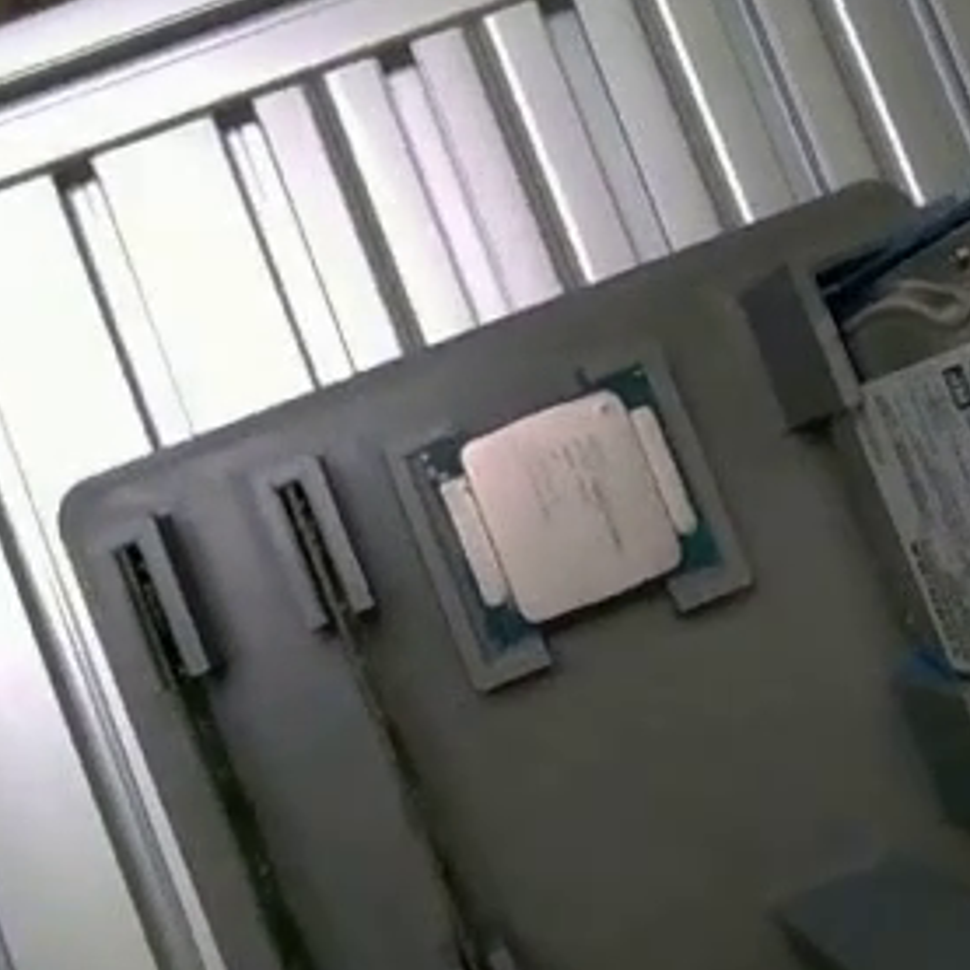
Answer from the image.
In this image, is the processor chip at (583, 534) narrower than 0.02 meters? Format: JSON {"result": false}
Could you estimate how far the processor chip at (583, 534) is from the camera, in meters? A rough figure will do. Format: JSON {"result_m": 0.30}
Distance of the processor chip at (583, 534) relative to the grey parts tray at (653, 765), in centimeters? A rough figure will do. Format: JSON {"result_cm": 6}
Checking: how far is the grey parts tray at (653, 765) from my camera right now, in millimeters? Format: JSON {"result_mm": 306}
